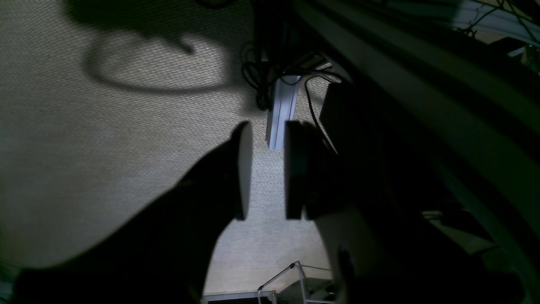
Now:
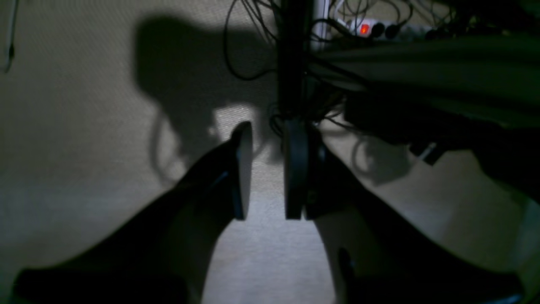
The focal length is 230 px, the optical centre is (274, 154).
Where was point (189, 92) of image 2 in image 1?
[130, 17]
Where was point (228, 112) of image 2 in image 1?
[189, 52]
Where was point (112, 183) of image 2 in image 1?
[48, 125]
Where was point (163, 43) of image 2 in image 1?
out of view
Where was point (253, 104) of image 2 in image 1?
[221, 43]
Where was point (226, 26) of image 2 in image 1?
out of view
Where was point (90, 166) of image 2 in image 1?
[16, 104]
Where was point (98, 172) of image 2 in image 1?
[28, 111]
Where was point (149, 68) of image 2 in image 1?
out of view
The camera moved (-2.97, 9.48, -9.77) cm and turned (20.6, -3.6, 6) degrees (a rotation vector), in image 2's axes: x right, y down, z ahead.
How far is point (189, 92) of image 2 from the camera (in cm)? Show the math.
Same point in image 1: (130, 17)
Lens distortion: small
Without the rotation = (130, 17) rotated by (-20.6, 3.6, -6) degrees = (157, 127)
Disparity in y = 127 - 92 = 35 px
Pixels from centre = 127 - 154 = -27 px
Depth = (focal length * move down - pixels from centre * move ahead) / disparity = (230 * 9.48 - (-27) * (-9.77)) / 35 = (2180.4 - 263.79) / 35 = 1916.61 / 35 = 54.8 cm
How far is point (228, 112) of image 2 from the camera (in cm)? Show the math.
Same point in image 1: (189, 52)
Lens distortion: small
Without the rotation = (189, 52) rotated by (-20.6, 3.6, -6) degrees = (206, 149)
Disparity in y = 149 - 112 = 37 px
Pixels from centre = 149 - 154 = -5 px
Depth = (focal length * move down - pixels from centre * move ahead) / disparity = (230 * 9.48 - (-5) * (-9.77)) / 37 = (2180.4 - 48.85) / 37 = 2131.55 / 37 = 57.6 cm
